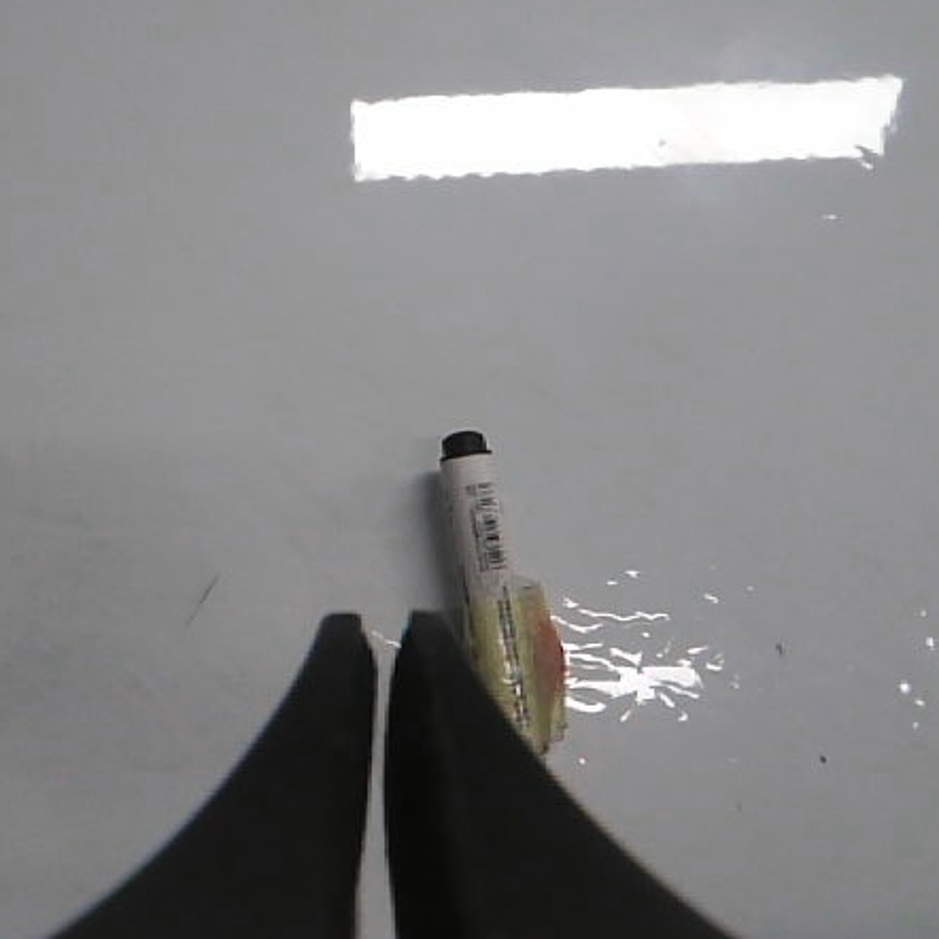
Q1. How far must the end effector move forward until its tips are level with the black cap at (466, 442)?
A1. Measured along the approach axis, the fingertips are short of the black cap at (466, 442) by 18.7 cm.

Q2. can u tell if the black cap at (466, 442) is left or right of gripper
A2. With respect to the fingers, the black cap at (466, 442) is located on the right.

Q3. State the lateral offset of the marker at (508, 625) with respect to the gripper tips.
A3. Lining my fingers up with the marker at (508, 625) takes a sideways move of 3.8 cm right.

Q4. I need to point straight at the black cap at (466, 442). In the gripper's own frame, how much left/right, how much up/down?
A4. To center the black cap at (466, 442) on the tool axis, the gripper moves 2.7 cm right and 5.1 cm down.

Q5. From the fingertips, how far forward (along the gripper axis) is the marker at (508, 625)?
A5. The along-axis distance from the fingertips to the marker at (508, 625) works out to 16.0 cm.

